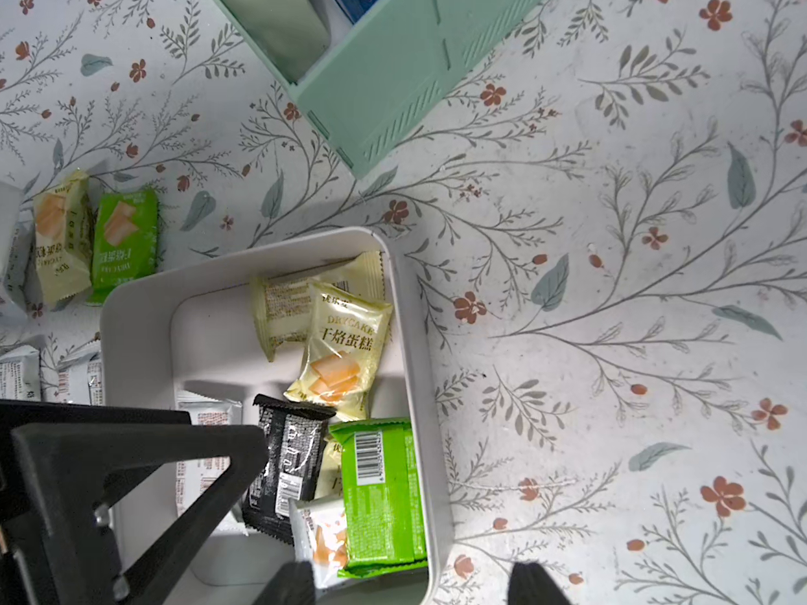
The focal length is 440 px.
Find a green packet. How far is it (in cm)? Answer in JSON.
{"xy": [125, 243], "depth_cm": 31.8}
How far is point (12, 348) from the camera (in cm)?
34.2
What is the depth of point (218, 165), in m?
0.323
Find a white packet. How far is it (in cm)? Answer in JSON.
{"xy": [207, 410], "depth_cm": 29.8}
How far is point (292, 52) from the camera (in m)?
0.280
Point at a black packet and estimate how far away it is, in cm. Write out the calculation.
Position in the image: (293, 423)
Edge pixels: (271, 536), (295, 402)
Span in pixels = sqrt((295 - 271)**2 + (536 - 402)**2) = 136 px
True span ~ 8.0 cm
Depth = focal length * true span / span in pixels = 440 * 8.0 / 136 = 25.9 cm
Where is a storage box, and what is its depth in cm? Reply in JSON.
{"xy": [177, 319], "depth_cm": 31.8}
